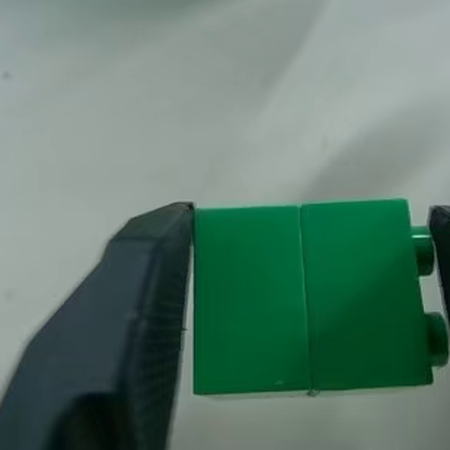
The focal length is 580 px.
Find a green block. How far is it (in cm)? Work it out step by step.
Position in the image: (249, 303)
Opposite edges: (246, 208), (252, 392)
Apparent size = sqrt((252 - 246)^2 + (392 - 208)^2) = 184 px
Actual size ≈ 3.1 cm
Depth = focal length * actual size / apparent size = 580 * 3.1 / 184 = 9.8 cm
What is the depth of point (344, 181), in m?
0.183
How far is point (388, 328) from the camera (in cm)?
9.2
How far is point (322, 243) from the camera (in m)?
0.099
